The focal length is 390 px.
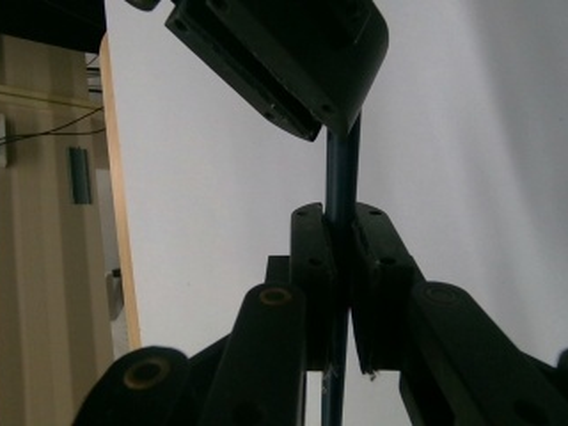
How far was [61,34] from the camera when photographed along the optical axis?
130.1cm

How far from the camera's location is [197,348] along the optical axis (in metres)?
0.313

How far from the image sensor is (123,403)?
50mm

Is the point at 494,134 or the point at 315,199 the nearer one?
the point at 494,134

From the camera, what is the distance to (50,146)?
1367 mm

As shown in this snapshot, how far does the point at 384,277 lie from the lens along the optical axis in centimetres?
7.3

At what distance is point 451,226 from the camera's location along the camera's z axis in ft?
0.510

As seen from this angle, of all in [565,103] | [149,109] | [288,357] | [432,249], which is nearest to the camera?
[288,357]

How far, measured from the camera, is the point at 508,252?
14.0 centimetres

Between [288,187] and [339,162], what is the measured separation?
0.146 m

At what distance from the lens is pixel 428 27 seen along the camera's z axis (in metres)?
0.160

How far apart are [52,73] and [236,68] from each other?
169.3cm

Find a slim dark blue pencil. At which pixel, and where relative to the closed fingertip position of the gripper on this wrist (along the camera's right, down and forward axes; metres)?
(341,178), offset (-0.001, -0.015, -0.030)

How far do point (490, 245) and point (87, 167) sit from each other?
1.537 meters

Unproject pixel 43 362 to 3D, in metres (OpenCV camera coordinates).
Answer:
(-0.713, 0.445, 1.159)

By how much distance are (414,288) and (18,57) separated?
1726mm

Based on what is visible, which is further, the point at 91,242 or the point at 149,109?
the point at 91,242

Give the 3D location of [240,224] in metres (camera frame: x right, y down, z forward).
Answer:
(-0.029, 0.008, 0.265)
